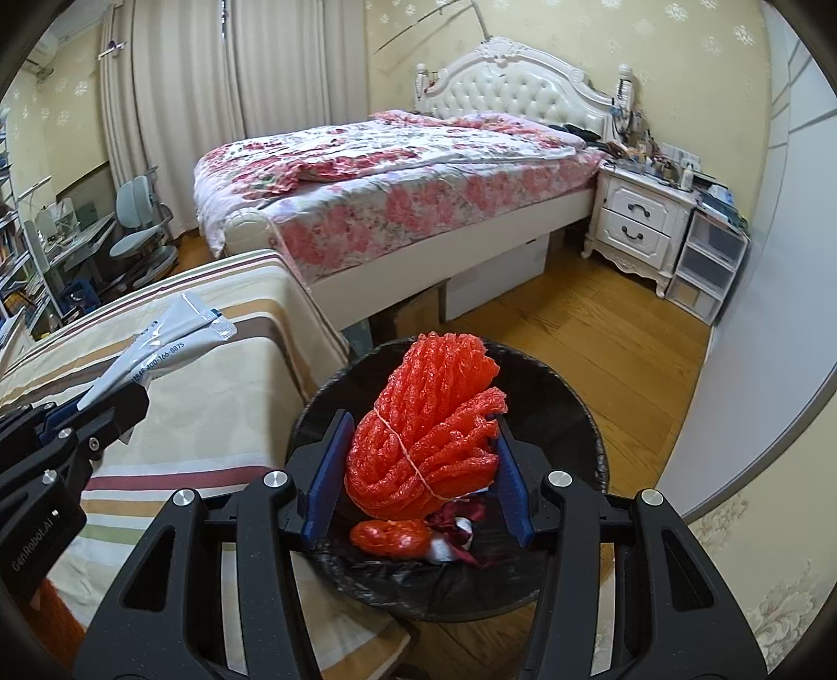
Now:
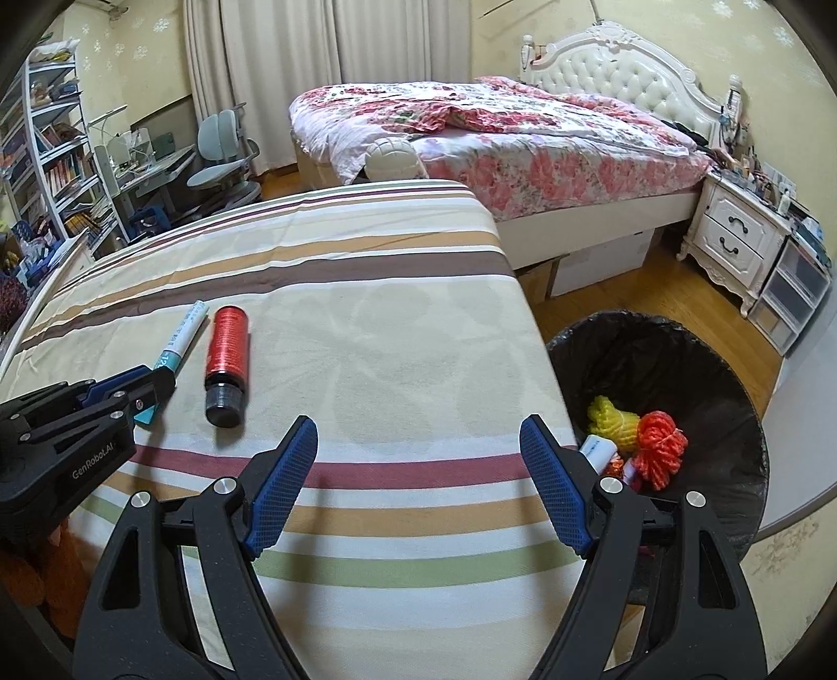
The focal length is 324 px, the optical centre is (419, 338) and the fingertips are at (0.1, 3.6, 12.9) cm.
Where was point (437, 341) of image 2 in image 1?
[196, 395]
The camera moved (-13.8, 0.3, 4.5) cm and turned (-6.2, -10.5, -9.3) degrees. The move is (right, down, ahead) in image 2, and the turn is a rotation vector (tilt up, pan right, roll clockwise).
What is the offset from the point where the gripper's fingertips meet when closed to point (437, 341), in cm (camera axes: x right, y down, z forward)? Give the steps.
In image 1: (196, 395)
Lens distortion: too large to triangulate
Estimated depth ≈ 17.0 cm
Right of the camera = (x - centre x) * depth / focal length = (437 - 419) * 17.0 / 324 = 0.9 cm
Down from the camera = (y - centre y) * depth / focal length = (341 - 338) * 17.0 / 324 = 0.2 cm
Offset = (right, down, depth) - fingertips = (0.9, 0.2, 17.0) - (0.1, 3.6, 12.9) = (0.8, -3.4, 4.1) cm
Between the fingers? no
